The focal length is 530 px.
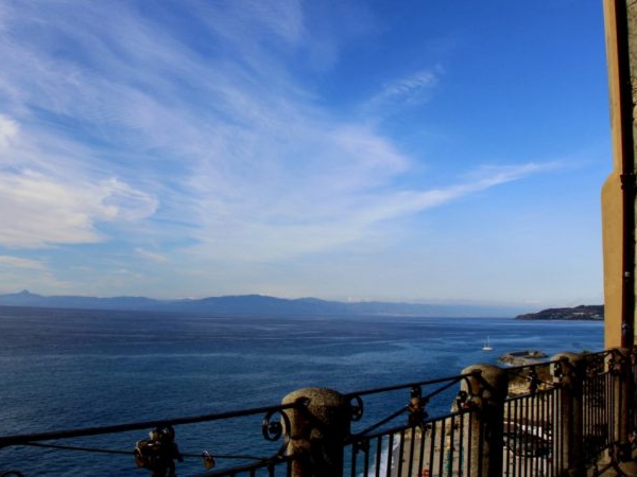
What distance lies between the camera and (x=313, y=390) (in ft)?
10.4

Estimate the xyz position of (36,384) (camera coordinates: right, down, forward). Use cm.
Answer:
(-2852, 1475, 5221)

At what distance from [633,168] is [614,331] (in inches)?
91.1

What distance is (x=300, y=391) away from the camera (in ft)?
10.4

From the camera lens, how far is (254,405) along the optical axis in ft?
138

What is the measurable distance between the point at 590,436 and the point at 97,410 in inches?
1664

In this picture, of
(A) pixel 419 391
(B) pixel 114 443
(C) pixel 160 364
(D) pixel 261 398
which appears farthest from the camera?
(C) pixel 160 364

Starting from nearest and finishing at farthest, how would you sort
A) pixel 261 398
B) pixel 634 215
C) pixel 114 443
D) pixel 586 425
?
pixel 586 425
pixel 634 215
pixel 114 443
pixel 261 398

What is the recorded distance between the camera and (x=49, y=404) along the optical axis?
142 ft

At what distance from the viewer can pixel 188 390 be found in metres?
49.9

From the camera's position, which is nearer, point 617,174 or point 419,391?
point 419,391

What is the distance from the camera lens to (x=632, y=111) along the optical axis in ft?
25.4

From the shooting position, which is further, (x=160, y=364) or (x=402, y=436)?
(x=160, y=364)

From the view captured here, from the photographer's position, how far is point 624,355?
6.59 metres

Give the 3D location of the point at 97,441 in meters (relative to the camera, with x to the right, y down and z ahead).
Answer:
(-15.20, 13.93, 35.60)

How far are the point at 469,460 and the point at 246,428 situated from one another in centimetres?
3535

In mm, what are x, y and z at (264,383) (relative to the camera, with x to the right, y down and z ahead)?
(-5574, 14919, 54298)

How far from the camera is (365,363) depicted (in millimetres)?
73197

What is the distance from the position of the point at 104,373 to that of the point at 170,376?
836 cm

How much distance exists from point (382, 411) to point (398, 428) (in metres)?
40.0

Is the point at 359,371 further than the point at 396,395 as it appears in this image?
Yes

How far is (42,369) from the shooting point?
6222 cm

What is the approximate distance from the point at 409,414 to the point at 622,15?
23.5 feet
